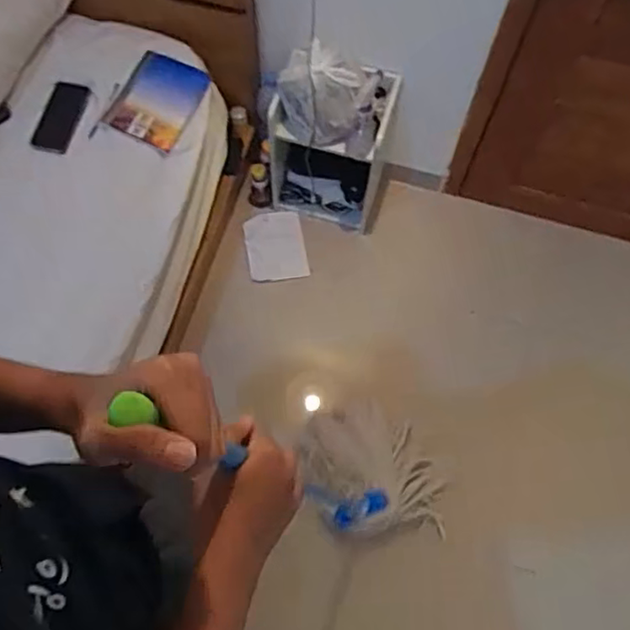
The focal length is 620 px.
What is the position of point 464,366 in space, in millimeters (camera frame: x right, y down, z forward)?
(505, 175, 2097)

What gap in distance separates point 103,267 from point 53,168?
249 millimetres

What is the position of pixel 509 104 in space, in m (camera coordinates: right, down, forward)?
(0.480, -0.519, 1.544)

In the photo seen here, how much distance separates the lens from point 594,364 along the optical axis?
76.00 inches

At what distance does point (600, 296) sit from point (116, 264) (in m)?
1.40

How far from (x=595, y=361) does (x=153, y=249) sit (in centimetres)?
139.3

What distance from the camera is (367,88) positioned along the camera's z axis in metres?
1.41

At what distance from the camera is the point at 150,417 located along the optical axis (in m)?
0.35

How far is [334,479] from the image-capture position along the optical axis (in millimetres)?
1478

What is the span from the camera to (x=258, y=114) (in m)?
1.60

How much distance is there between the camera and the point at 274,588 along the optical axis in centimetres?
146.0

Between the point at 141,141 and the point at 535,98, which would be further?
the point at 535,98

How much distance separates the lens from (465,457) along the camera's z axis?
2.06m

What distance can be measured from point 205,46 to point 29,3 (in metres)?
0.37

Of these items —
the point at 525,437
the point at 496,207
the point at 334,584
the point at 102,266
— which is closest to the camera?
the point at 102,266

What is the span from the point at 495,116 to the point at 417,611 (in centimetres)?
121.8

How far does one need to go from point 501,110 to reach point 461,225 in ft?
1.40

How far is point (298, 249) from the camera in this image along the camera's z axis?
1744 millimetres

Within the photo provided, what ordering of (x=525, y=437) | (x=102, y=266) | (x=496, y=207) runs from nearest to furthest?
(x=102, y=266) → (x=496, y=207) → (x=525, y=437)

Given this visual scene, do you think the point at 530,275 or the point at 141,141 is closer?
the point at 141,141

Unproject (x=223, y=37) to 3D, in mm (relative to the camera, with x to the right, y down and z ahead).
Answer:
(-209, -636, 1445)

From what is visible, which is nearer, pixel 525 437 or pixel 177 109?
pixel 177 109

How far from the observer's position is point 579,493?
1902 mm
